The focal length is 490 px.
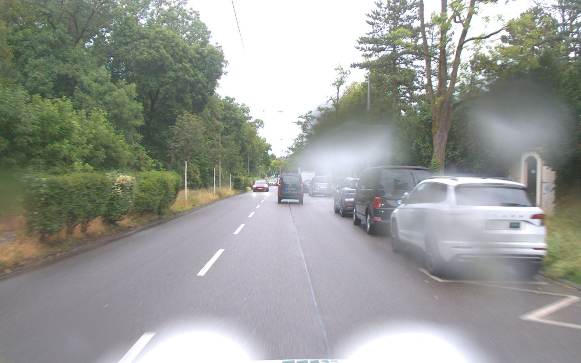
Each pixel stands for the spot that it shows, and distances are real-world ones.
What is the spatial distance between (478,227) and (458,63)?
11.4 metres

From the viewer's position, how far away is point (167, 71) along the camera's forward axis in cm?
4233

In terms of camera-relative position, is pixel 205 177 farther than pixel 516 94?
Yes

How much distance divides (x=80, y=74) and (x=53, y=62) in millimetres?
2078

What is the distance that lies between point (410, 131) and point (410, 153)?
124cm

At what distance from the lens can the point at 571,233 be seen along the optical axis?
8.73m

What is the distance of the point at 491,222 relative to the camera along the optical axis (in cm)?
740

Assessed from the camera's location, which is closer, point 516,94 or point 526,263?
point 526,263

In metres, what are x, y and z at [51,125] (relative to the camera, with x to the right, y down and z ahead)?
(-11.55, -2.41, 23.12)

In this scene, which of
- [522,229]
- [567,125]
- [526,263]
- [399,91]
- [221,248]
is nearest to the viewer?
[522,229]

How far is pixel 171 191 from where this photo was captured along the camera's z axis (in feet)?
65.6

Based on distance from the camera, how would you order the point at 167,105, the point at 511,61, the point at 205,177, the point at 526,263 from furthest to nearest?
the point at 205,177, the point at 167,105, the point at 511,61, the point at 526,263

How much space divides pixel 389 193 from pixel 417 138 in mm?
17118

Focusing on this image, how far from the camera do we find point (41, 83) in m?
31.6

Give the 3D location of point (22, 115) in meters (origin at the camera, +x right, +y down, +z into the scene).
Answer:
(-12.43, -2.73, 22.27)

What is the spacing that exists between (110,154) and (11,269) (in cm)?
2204

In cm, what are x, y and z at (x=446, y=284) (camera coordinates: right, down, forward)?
(227, 151, 734)

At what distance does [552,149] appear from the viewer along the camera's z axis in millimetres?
15336

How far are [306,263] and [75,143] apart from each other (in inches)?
890

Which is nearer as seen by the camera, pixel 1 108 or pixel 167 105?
pixel 1 108

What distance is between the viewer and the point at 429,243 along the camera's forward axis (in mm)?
8571

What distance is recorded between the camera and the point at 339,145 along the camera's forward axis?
62559 mm

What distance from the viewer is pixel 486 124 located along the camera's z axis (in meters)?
20.1
